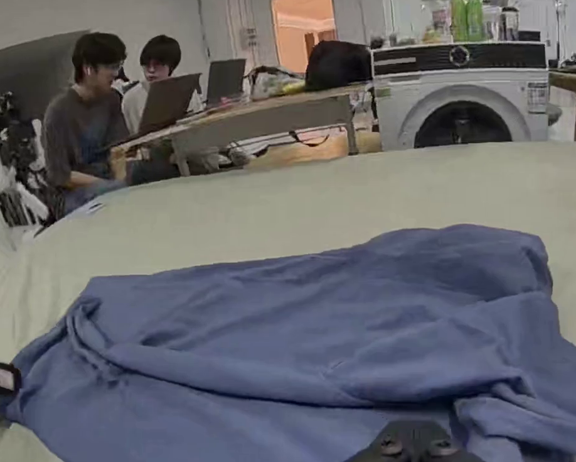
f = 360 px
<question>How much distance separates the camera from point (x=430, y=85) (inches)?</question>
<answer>41.2 inches</answer>
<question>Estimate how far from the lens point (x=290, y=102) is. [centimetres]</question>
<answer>107.5 centimetres</answer>
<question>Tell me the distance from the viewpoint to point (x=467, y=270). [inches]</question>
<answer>10.5 inches</answer>
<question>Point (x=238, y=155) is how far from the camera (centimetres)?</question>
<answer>195.7 centimetres</answer>
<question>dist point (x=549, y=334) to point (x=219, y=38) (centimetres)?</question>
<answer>659.0 centimetres</answer>
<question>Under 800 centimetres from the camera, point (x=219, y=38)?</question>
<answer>yes</answer>
